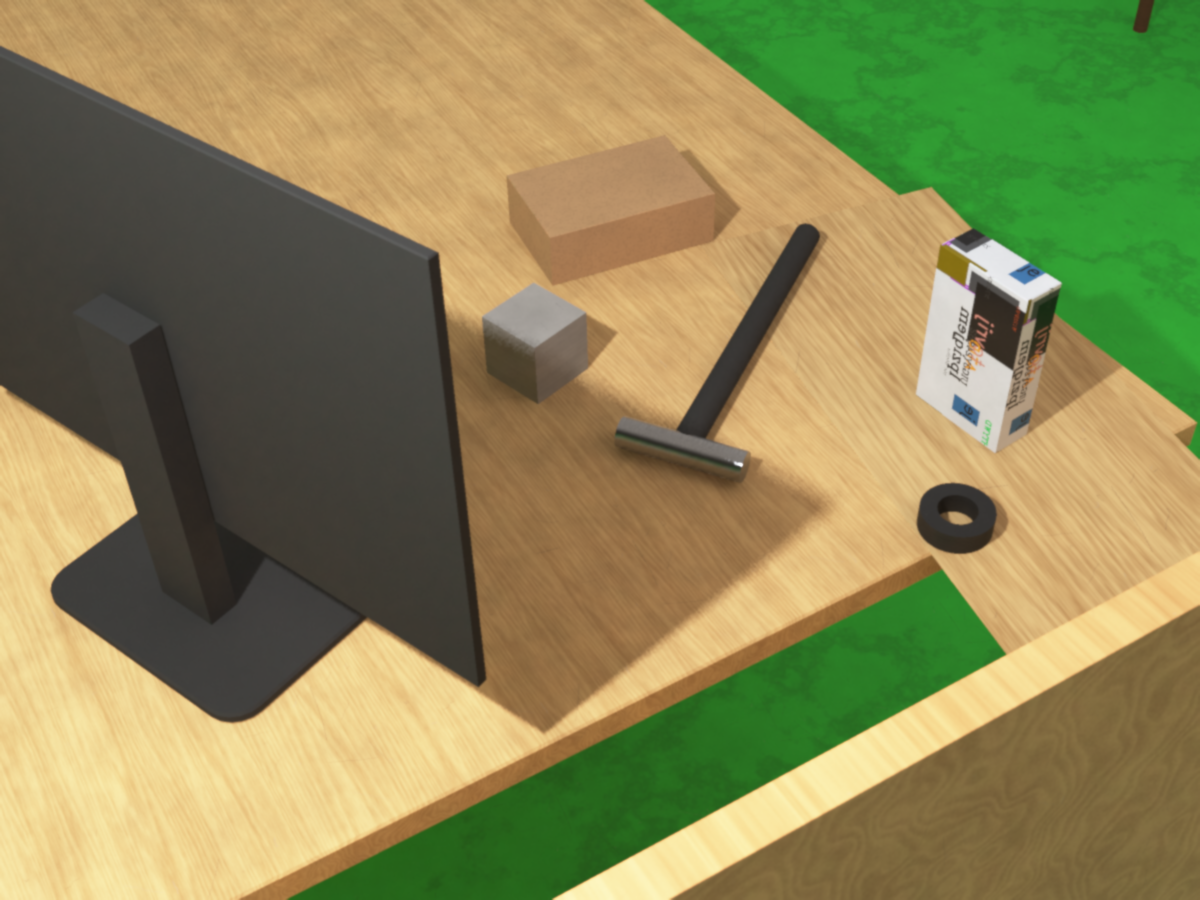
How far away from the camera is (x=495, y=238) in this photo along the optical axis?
59.78 inches

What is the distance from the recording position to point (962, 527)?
1.200 meters

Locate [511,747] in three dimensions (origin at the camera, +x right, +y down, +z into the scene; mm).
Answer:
(-62, 207, 1083)

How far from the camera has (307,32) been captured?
71.74 inches

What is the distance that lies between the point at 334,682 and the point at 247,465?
0.633 ft

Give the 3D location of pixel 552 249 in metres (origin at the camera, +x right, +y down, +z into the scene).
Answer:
(-0.044, -0.185, 1.433)

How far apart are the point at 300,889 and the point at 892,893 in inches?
21.03

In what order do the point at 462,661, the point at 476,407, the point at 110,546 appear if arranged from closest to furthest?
1. the point at 462,661
2. the point at 110,546
3. the point at 476,407

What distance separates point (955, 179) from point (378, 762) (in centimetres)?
192.0

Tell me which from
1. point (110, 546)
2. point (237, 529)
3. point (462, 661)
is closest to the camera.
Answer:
point (462, 661)

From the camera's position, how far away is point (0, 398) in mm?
1361

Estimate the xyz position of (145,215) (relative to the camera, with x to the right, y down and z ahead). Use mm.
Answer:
(-268, -138, 917)

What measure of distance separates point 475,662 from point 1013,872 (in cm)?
40.1

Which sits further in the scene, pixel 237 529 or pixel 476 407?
pixel 476 407

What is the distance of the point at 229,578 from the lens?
3.771ft

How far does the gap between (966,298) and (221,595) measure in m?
0.619

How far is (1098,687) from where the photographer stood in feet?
1.975

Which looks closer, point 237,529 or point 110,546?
point 237,529

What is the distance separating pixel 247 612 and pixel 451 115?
717 millimetres

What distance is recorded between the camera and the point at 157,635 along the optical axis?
1149 mm

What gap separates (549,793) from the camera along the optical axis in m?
1.804

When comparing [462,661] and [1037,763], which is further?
[462,661]

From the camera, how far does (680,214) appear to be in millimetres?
1469
